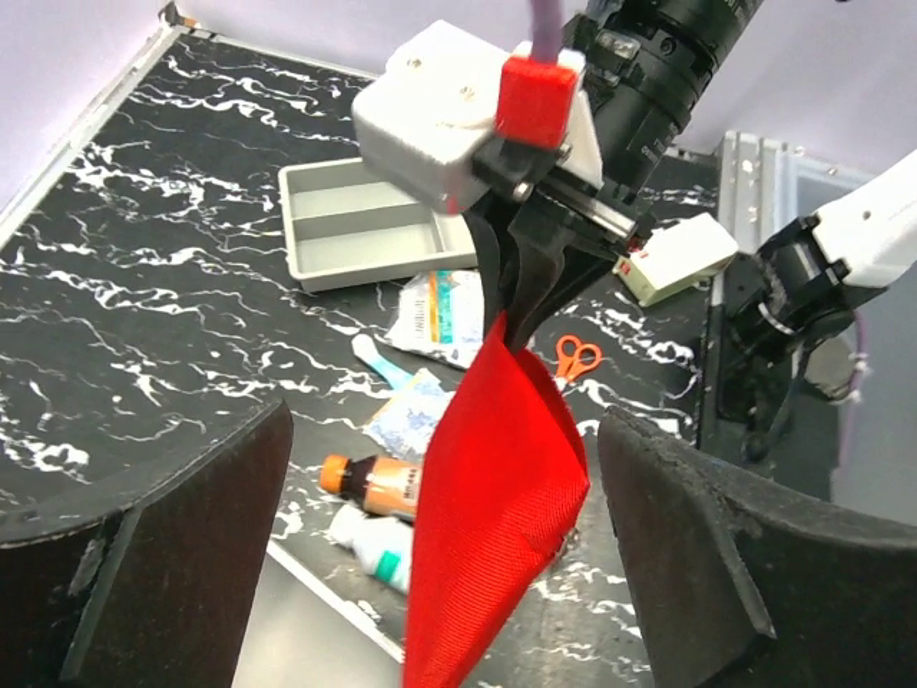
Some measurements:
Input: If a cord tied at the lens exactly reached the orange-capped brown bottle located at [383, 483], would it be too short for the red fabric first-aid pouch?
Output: no
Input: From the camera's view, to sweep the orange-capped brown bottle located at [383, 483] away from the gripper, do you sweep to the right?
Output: no
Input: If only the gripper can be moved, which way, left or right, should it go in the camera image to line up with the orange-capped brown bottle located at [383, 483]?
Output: left
